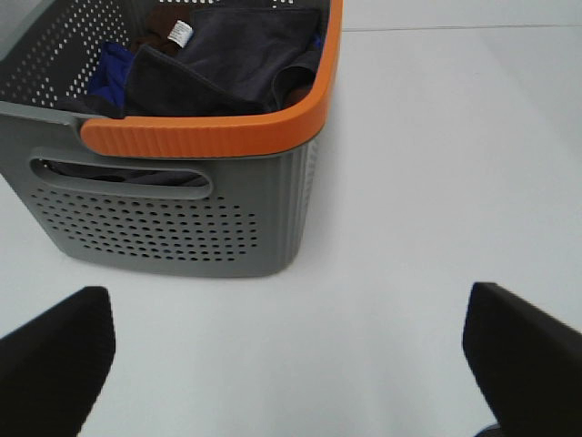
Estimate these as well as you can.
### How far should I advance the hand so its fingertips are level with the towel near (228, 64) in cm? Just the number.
43.5

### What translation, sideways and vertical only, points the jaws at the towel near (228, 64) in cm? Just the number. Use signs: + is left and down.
(6.3, -3.3)

